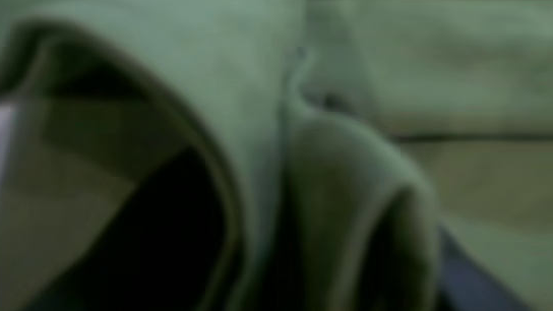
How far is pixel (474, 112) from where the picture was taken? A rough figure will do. It's roughly 14 centimetres from the lens.
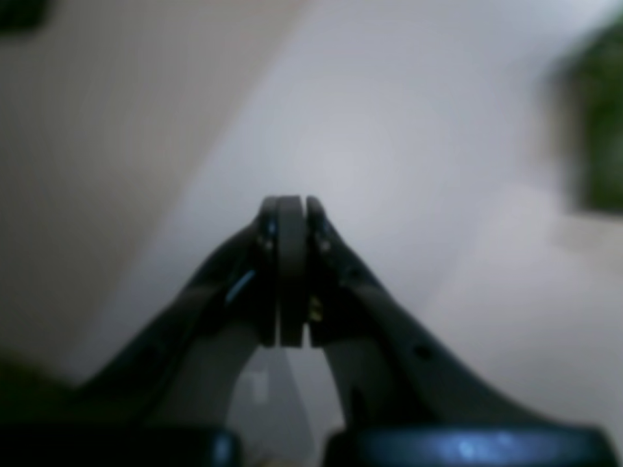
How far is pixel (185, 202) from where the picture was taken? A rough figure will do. It's roughly 23 centimetres from the lens.
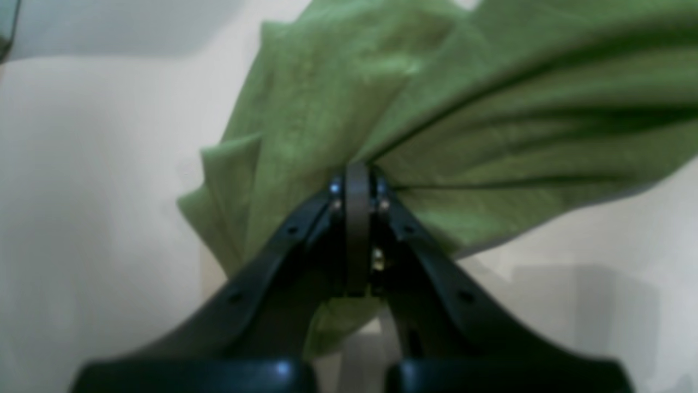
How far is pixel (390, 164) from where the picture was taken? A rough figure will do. It's roughly 11 centimetres from the lens.
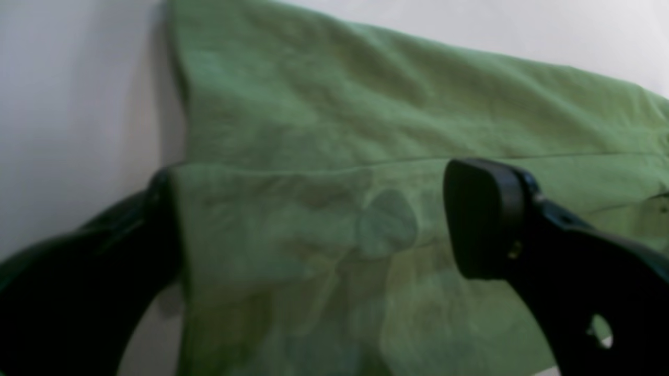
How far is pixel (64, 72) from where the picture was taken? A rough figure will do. It's roughly 10 centimetres from the lens.
